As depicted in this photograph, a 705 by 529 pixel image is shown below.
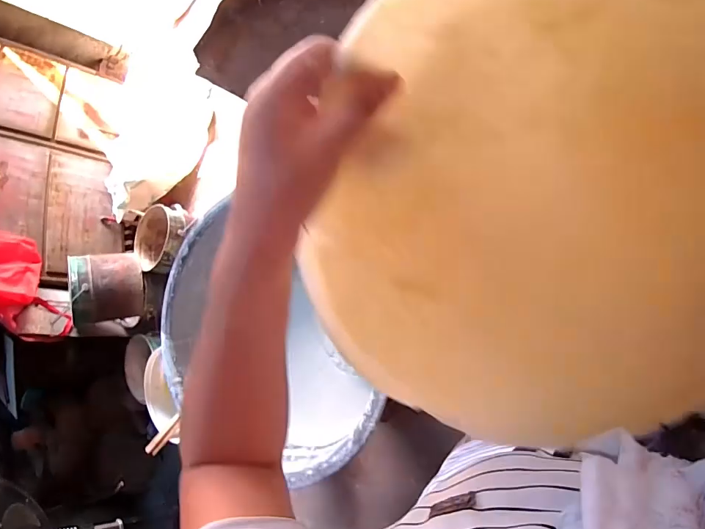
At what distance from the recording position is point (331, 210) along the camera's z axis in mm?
287

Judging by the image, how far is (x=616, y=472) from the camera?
0.666ft

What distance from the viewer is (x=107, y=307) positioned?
1671mm

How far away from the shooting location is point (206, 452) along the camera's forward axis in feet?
0.968

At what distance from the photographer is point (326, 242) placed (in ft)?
0.978

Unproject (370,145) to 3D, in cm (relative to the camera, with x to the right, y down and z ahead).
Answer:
(0.9, -6.9, 25.6)

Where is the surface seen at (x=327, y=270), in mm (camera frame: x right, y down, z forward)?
(-17, 4, 306)

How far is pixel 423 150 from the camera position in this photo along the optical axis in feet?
0.811

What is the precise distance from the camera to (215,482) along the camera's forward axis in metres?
0.282

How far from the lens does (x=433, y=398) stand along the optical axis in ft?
1.060

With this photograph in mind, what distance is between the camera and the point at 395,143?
250mm

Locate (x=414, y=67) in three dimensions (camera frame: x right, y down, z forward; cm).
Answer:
(2.8, -10.5, 22.3)
